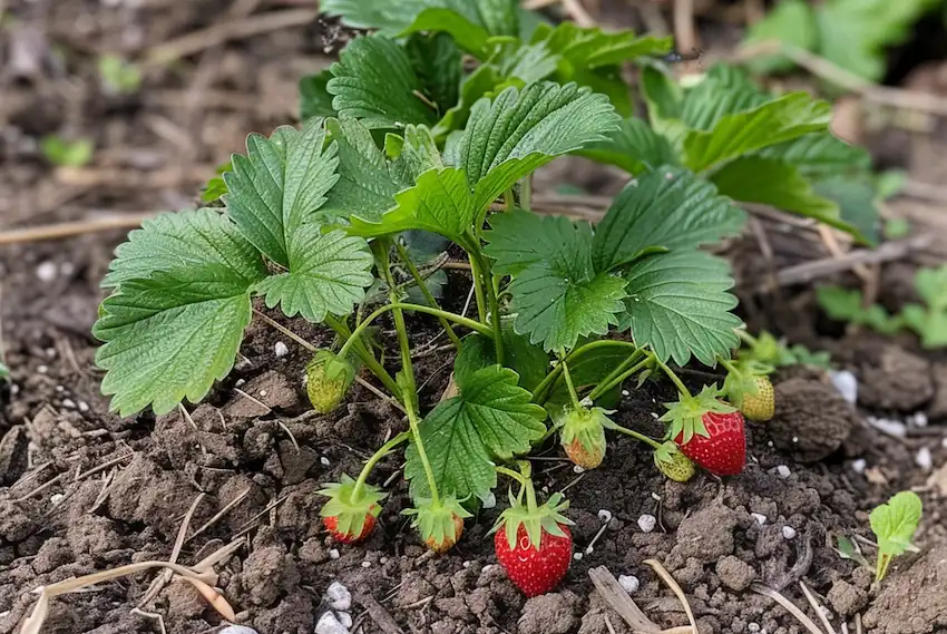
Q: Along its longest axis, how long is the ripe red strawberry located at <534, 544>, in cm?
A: 3.7
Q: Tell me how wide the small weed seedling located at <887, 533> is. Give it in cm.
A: 2.0
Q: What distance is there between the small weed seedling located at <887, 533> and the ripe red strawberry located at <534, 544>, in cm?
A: 13.1
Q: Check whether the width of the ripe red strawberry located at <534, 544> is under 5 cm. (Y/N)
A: Y
